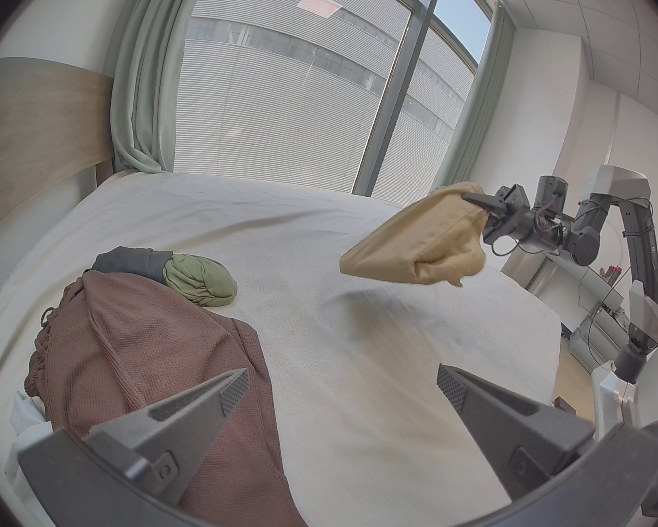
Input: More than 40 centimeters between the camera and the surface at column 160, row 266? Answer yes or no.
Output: no
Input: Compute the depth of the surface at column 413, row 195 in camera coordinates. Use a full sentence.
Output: Measured from the camera, the surface at column 413, row 195 is 172 centimeters away.
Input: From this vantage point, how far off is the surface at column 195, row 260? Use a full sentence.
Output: Along the camera's viewing axis, the surface at column 195, row 260 is 31 centimeters out.
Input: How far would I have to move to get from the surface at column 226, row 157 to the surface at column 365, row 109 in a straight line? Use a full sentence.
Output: The Euclidean distance from the surface at column 226, row 157 to the surface at column 365, row 109 measures 100 centimeters.
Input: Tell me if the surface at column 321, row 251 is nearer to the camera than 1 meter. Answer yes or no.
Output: yes
